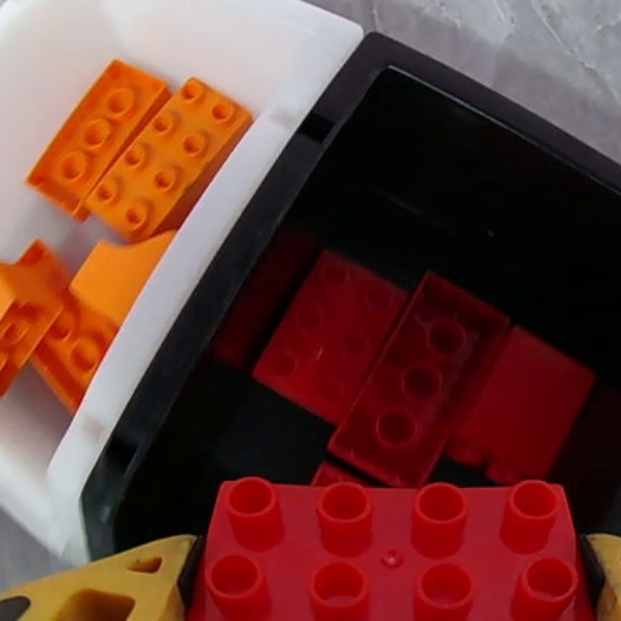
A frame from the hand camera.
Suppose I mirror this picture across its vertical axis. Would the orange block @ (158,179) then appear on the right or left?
Right

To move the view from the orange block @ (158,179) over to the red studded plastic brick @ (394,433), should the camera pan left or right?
Right

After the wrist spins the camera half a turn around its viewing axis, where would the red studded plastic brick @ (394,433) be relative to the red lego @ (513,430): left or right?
Right

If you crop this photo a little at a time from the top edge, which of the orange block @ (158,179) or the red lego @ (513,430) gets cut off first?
The orange block

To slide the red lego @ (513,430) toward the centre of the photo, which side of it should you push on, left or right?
Right

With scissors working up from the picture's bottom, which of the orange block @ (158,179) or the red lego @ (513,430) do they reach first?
The red lego

